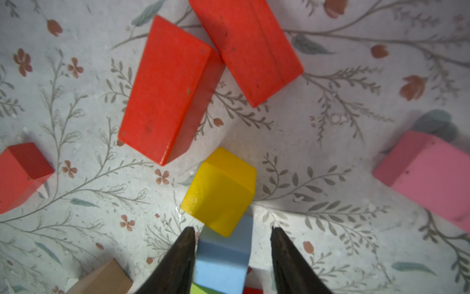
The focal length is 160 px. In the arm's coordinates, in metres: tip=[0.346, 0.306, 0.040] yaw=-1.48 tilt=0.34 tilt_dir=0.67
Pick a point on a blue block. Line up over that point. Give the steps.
Blue block: pixel (222, 257)
Where the gripper would land: (234, 237)
Gap right in the image ≈ -0.005 m
Gap up in the image ≈ -0.007 m
Image right, in the arm's axes = (cos(yaw), sin(yaw)) = (cos(-1.48), sin(-1.48)) = (0.091, -0.996)
Image up, in the arm's axes = (-sin(yaw), cos(yaw)) = (0.996, 0.091)
Move = gap right × image right + gap up × image up = -0.005 × (0.091, -0.996) + (-0.007) × (0.996, 0.091) = (-0.007, 0.004) m
Goal = tip + move = (0.346, 0.306) + (-0.007, 0.004) = (0.339, 0.310) m
Length of the move = √((-0.007)² + 0.004²) = 0.008 m
Lined up before moving (within 0.02 m)? 0.008 < 0.02, so yes
